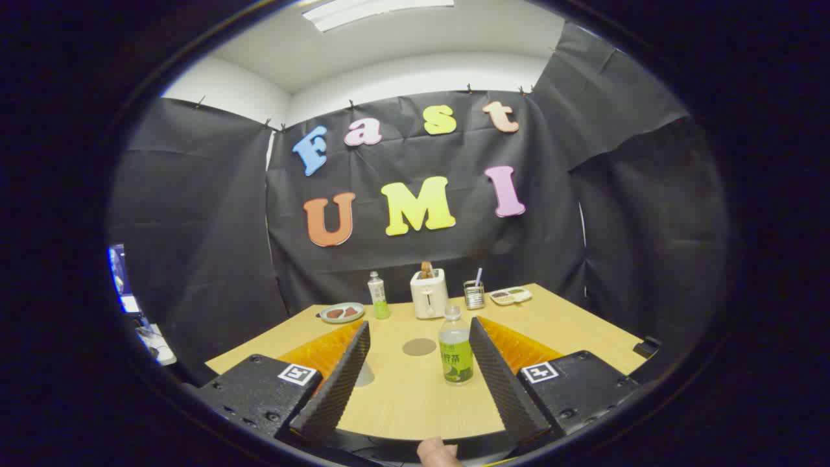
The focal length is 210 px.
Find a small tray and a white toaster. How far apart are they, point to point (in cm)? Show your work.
Small tray: pixel (510, 296), depth ≈ 73.6 cm
White toaster: pixel (429, 293), depth ≈ 69.3 cm
Gap across the image ≈ 32.4 cm
Depth gap = 73.6 - 69.3 = 4.3 cm
Distance = sqrt(gap across the image^2 + depth gap^2) = sqrt(32.4^2 + 4.3^2) = 32.7 cm
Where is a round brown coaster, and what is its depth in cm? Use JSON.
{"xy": [419, 346], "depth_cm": 49.4}
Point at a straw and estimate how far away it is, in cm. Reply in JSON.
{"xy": [478, 276], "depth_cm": 80.7}
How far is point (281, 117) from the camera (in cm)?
119.6
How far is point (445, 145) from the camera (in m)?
1.034
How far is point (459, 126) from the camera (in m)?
1.039
